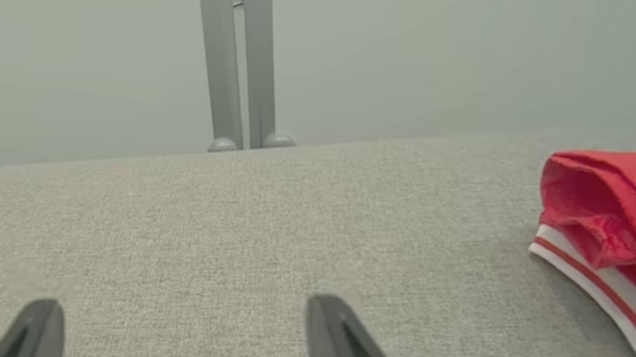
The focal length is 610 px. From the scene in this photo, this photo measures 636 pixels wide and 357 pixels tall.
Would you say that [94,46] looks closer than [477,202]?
No

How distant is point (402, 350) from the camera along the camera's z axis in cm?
25.7

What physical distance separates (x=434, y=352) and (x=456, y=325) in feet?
0.068

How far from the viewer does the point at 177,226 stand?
0.339 meters

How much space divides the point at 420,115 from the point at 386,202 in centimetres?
43.6

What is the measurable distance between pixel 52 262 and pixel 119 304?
5.8 cm

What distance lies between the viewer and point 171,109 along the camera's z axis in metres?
0.751

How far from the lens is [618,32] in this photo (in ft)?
2.485

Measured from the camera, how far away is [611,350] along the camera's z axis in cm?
26.5

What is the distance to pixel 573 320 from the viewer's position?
0.279 meters

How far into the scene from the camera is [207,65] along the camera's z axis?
732 millimetres

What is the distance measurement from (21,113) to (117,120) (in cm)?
12.3

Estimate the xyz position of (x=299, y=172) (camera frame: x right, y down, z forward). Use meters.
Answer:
(-0.013, -0.003, 0.411)

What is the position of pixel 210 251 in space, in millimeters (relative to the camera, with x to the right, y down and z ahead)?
(-55, 38, 317)

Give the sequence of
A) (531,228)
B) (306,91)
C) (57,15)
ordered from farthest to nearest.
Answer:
(306,91)
(57,15)
(531,228)

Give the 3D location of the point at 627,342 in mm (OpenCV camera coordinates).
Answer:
(120, 66, 268)

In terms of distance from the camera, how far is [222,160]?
0.446 m

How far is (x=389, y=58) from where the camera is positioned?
751 millimetres

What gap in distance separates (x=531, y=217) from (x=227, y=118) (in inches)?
18.78

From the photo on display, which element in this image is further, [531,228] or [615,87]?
[615,87]

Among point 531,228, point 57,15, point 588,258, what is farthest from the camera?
point 57,15

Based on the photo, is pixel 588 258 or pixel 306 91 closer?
pixel 588 258

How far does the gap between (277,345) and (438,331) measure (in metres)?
0.067
